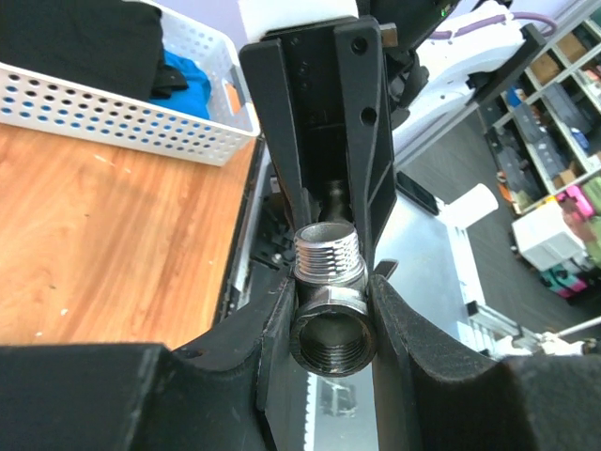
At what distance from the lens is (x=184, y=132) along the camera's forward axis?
515mm

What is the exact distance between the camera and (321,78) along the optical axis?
21.0 centimetres

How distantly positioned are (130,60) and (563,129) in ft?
16.955

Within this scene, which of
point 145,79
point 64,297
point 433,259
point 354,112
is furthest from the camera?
point 433,259

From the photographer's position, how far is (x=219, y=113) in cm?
62.3

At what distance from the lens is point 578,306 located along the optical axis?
13.310 feet

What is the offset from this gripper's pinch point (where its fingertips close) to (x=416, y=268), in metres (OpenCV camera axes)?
(0.218, 0.065, 0.638)

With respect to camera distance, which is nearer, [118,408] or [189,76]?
[118,408]

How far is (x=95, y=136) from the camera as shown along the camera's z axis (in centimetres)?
48.7

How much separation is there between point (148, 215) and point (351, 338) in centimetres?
41.4

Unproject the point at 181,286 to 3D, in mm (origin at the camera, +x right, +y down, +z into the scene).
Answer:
(-131, 68, 464)

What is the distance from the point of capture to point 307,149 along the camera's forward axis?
224 millimetres

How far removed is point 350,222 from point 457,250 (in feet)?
2.714

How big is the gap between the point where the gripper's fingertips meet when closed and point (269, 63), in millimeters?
113

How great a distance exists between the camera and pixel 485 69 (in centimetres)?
45.8

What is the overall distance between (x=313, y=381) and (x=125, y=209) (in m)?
0.299

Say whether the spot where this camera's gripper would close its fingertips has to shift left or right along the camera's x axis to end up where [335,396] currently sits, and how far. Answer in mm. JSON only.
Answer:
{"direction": "right", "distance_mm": 32}

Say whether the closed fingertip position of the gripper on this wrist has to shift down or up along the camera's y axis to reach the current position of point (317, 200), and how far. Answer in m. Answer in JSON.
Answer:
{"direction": "up", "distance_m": 0.033}

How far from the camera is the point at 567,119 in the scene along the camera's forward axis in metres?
4.433

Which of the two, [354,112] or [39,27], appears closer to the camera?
[354,112]

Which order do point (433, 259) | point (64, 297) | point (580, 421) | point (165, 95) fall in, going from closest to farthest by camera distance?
point (580, 421) → point (64, 297) → point (165, 95) → point (433, 259)

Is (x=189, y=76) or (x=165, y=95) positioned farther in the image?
(x=189, y=76)

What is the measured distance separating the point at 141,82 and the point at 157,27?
3.54 inches

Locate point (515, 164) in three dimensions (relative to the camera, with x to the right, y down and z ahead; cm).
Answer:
(259.2, -73.2, 467.2)

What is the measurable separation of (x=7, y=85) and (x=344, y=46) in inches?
14.36

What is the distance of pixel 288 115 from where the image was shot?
202 mm

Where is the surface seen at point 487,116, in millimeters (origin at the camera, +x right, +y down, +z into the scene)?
(2583, -1495, 5371)
